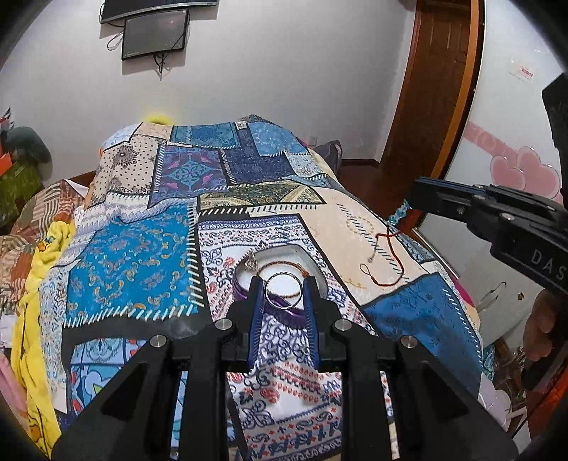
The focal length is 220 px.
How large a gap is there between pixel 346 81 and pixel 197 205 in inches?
68.76

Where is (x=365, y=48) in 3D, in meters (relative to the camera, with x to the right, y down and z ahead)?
(0.677, -1.523, 1.283)

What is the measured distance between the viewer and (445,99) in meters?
1.195

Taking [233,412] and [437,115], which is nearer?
[233,412]

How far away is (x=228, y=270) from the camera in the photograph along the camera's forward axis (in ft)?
0.859

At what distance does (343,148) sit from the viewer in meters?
1.957

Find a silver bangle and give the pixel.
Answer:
(284,289)

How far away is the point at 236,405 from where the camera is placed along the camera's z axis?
0.147 m

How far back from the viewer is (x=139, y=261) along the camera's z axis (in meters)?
0.250

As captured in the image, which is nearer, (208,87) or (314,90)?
(208,87)

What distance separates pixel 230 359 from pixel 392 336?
206mm

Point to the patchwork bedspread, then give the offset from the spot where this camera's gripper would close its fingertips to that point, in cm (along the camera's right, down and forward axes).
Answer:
(185,248), offset (-13.8, -0.7, 14.8)

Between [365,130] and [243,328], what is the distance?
222.8 centimetres

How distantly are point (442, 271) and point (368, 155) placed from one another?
2106mm

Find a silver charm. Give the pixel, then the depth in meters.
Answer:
(251, 263), 0.243 meters

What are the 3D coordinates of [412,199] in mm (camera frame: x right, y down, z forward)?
(78, -18, 117)

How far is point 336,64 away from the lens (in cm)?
133.5

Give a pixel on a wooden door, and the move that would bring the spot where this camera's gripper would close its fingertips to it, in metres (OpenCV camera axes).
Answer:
(437, 89), offset (1.297, -1.225, 1.100)

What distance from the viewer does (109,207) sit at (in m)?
0.379

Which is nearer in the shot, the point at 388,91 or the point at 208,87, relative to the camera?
the point at 208,87

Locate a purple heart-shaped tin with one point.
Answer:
(316, 275)

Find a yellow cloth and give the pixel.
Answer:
(39, 255)

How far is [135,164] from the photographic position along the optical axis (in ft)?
1.601
